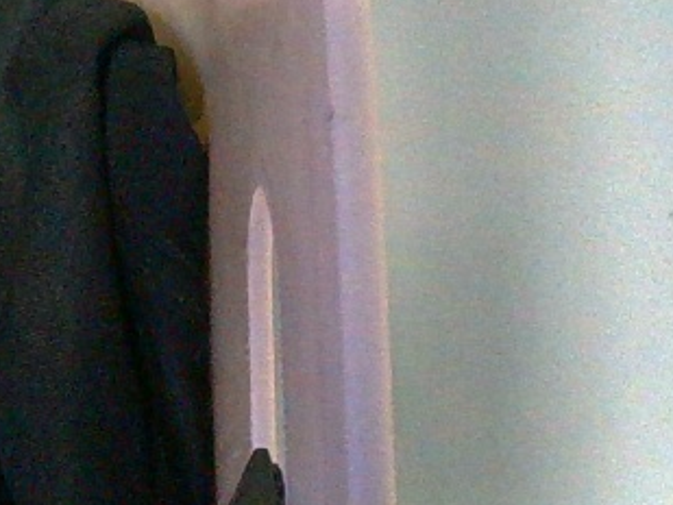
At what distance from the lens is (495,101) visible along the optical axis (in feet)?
1.101

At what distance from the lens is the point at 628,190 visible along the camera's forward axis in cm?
33.9

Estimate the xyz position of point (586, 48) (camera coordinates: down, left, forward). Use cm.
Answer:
(-7.6, -9.2, 34.4)

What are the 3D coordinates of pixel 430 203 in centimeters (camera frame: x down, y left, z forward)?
(-1.8, -3.3, 32.6)

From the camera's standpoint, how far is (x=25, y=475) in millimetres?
176

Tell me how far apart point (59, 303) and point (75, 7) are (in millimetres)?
71

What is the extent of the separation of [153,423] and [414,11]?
0.207m

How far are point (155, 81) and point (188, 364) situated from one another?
0.214 ft

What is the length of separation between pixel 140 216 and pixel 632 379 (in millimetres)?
210

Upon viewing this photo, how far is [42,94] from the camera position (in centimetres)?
19.2

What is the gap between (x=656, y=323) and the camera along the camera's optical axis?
334 millimetres

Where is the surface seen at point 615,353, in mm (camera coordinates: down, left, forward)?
(37, -98, 330)

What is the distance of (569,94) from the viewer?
34.1 cm

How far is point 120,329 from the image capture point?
184 millimetres

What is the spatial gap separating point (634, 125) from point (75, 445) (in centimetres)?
25.1

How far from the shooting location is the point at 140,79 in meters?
0.196

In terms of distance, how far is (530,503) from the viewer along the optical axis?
1.040 feet

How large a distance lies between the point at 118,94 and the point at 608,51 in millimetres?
216
